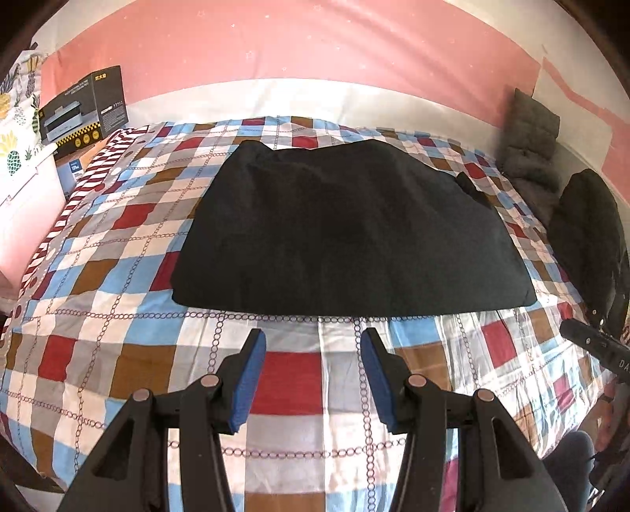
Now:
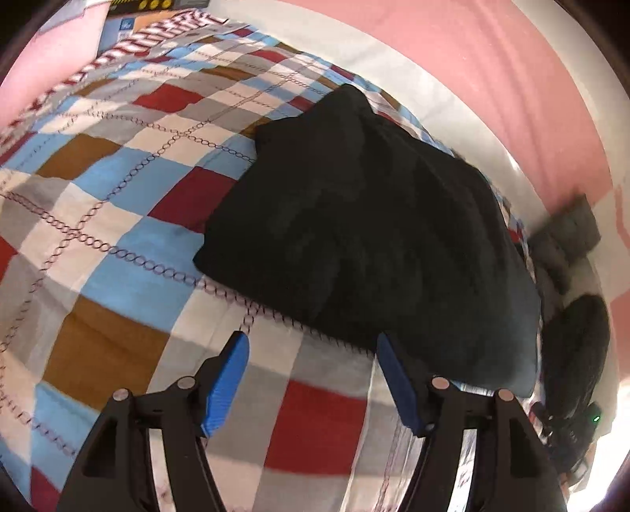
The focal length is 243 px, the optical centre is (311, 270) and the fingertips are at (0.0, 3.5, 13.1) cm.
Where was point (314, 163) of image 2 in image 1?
[216, 223]
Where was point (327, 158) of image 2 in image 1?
[224, 215]
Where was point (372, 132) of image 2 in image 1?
[260, 174]
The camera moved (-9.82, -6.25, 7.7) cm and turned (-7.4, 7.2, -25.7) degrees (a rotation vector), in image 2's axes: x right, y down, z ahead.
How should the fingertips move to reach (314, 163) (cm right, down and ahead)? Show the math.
Match in image 1: (216, 223)
Lens distortion: too large to triangulate
Depth by eye ≈ 15.9 cm
Right of the camera ≈ 0.2 cm
Down from the camera ≈ -7.6 cm
Offset = (right, down, depth) − fingertips = (0.2, -7.6, 15.9) − (0.0, 3.5, 13.1) = (0.2, -11.1, 2.8) cm
Between the fingers? no
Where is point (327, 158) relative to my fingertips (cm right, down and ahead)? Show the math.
Match in image 1: (224, 215)
Lens distortion: too large to triangulate
Depth by eye ≈ 16.7 cm
Right of the camera ≈ 1.2 cm
Down from the camera ≈ -8.4 cm
Offset = (right, down, depth) − fingertips = (1.2, -8.4, 16.7) − (0.0, 3.5, 13.1) = (1.2, -11.9, 3.6) cm
Between the fingers? no
